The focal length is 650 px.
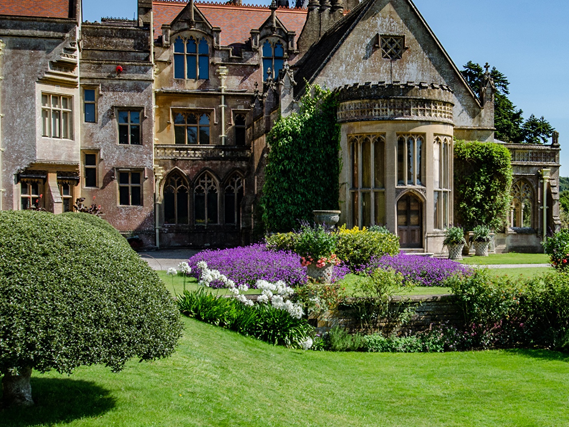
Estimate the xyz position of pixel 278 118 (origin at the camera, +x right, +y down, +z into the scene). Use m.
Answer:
(-0.20, -3.58, 24.65)

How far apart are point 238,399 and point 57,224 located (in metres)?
3.46

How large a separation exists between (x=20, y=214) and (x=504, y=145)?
21.9m

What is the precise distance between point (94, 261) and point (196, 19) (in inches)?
1052

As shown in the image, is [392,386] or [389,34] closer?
[392,386]

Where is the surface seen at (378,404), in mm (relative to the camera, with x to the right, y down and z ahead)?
(1454, 2916, 10014)

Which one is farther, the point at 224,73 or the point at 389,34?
the point at 224,73

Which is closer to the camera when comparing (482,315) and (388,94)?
(482,315)

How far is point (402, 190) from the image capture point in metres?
21.7

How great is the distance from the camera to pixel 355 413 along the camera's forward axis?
9524 mm

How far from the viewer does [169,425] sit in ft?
25.8

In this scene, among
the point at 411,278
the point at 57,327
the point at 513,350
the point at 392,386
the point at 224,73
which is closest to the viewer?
the point at 57,327

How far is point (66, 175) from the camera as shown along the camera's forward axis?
27503 millimetres

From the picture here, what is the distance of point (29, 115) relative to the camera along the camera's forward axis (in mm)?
25850

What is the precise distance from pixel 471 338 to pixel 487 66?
22.7 metres

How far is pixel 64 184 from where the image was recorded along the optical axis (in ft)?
91.0

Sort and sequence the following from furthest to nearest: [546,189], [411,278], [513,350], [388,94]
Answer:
[546,189]
[388,94]
[411,278]
[513,350]

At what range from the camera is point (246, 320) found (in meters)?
13.2

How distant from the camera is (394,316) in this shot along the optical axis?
1405 cm

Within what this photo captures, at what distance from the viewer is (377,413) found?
9623mm

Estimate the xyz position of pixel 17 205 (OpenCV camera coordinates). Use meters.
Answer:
(-9.99, -0.34, 25.94)

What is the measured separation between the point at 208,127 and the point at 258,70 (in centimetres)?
377

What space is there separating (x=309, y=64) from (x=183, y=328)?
70.1ft
